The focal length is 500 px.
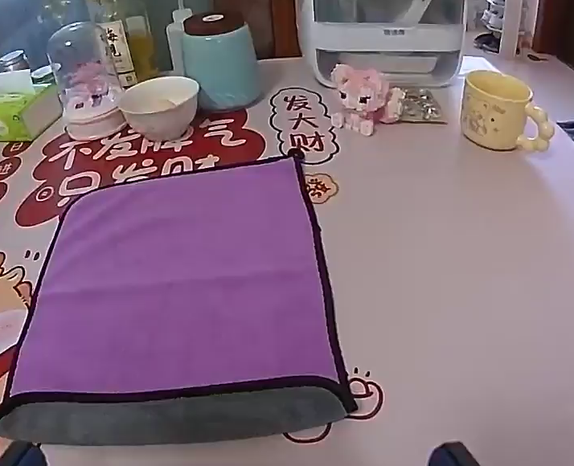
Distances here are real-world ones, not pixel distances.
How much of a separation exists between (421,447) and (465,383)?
68 millimetres

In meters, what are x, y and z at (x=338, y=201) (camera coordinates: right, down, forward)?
(0.057, -0.036, 0.541)

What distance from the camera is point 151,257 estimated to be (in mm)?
477

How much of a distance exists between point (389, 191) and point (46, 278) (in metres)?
0.39

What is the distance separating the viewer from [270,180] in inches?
22.19

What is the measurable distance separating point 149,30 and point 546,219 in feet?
2.23

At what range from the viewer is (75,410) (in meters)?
0.33

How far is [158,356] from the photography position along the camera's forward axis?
1.279ft

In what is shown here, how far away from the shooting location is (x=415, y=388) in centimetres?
36.4

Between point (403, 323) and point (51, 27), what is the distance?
2.693 ft

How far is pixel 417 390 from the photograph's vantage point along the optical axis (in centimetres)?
36.3

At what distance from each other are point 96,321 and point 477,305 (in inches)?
13.72

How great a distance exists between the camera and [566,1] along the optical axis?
2673mm

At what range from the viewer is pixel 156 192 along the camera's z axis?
1.834 ft

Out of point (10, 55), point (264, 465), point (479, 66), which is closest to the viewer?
point (264, 465)

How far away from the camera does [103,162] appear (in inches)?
24.73

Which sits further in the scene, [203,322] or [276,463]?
[203,322]

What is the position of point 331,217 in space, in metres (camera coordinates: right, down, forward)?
(0.047, -0.017, 0.520)

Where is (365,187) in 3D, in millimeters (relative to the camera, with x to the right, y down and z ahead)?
(90, -53, 558)

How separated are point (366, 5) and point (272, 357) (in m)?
0.53

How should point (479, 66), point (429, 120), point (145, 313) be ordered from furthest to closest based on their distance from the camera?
point (479, 66) → point (429, 120) → point (145, 313)

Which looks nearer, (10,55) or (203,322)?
(203,322)

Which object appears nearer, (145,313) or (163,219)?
(145,313)
